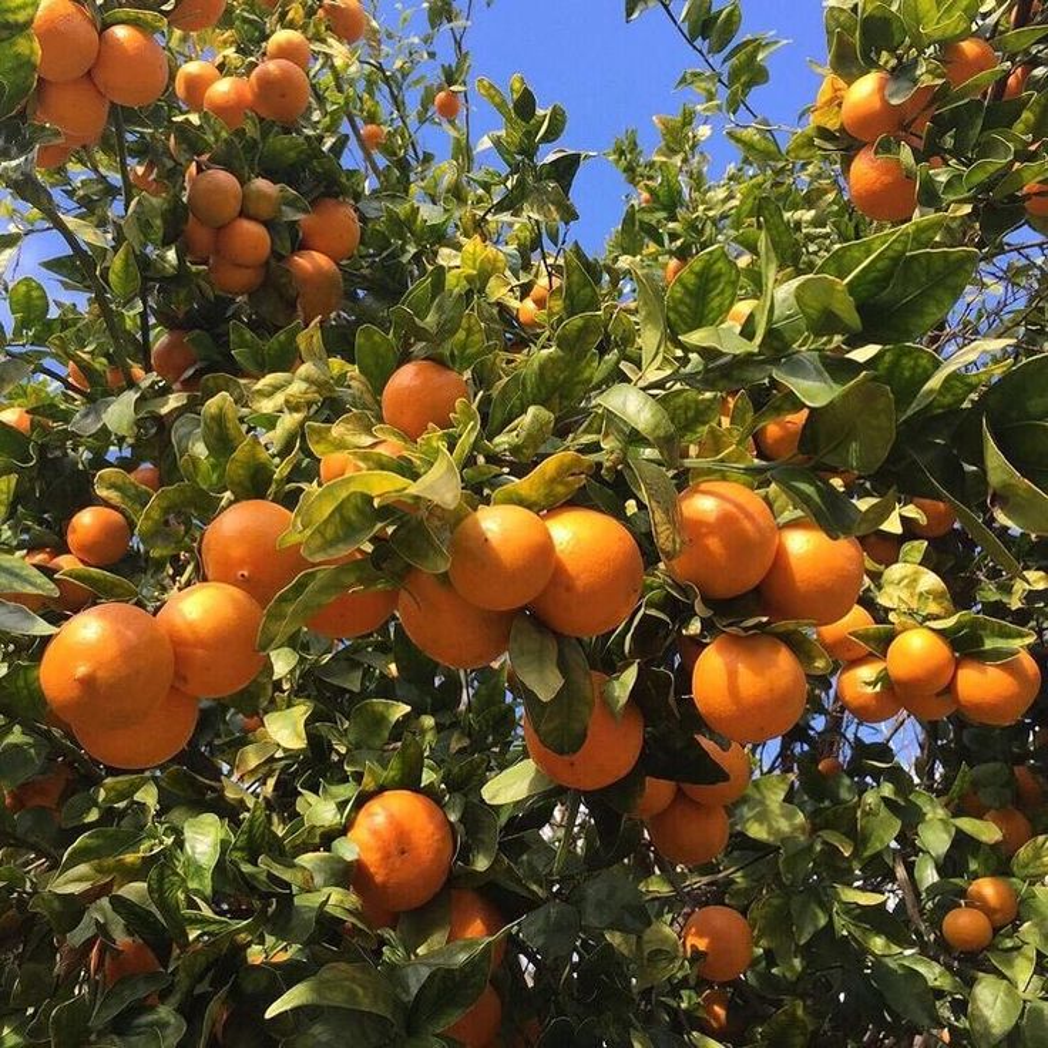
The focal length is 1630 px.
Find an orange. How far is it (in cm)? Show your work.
Pixel: (107, 667)
Opposite edges: (43, 691), (168, 642)
Span in pixels = √((168 − 43)² + (691 − 642)²) = 134 px
Physical span ≈ 7.3 cm
Distance from the camera = focal length × physical span ÷ span in pixels = 1630 × 7.3 ÷ 134 = 88.8 cm
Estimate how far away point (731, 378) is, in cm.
85.3
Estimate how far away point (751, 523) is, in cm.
84.7
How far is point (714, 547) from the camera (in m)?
0.843
